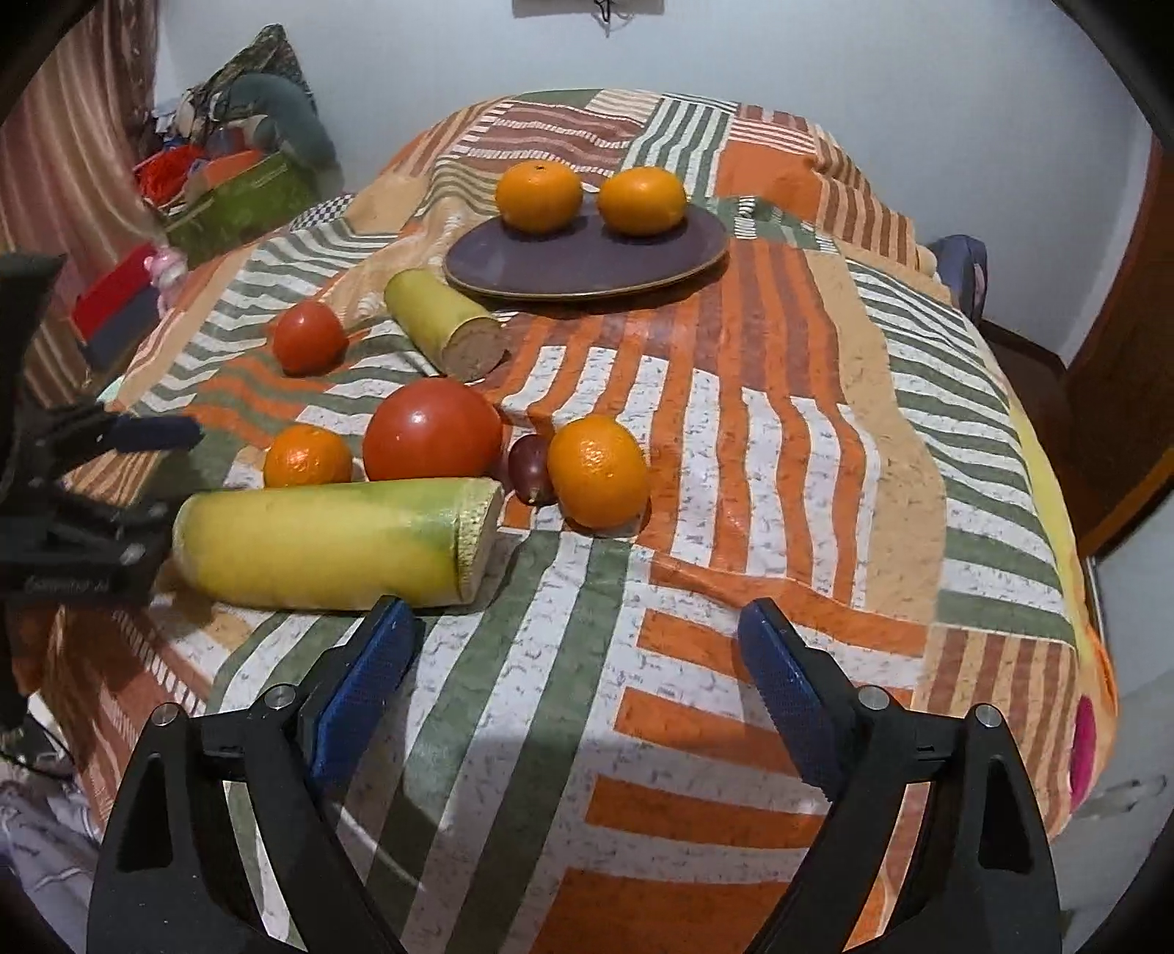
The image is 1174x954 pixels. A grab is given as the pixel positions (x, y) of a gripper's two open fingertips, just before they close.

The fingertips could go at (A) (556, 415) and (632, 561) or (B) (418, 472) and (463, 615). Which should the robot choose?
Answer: A

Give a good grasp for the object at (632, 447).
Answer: [[511, 467], [682, 492]]

